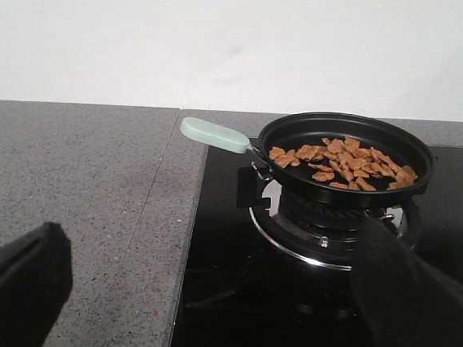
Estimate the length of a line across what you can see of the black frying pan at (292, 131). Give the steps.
Actual size ~ 21.0 cm
Opposite edges: (193, 139), (431, 173)
Apparent size = sqrt((431 - 193)**2 + (173 - 139)**2) = 240 px
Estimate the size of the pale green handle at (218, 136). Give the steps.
Actual size ~ 6.6 cm
Opposite edges: (180, 124), (249, 146)
Apparent size = sqrt((249 - 180)**2 + (146 - 124)**2) = 72 px
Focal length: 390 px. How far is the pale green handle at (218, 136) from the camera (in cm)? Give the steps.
Distance = focal length * actual size / apparent size = 390 * 6.6 / 72 = 35.8 cm
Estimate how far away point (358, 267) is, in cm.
10.1
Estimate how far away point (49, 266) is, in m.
0.09
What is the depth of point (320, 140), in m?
0.45
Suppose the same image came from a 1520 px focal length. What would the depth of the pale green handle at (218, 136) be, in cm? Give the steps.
Distance = focal length * actual size / apparent size = 1520 * 6.6 / 72 = 139.3 cm
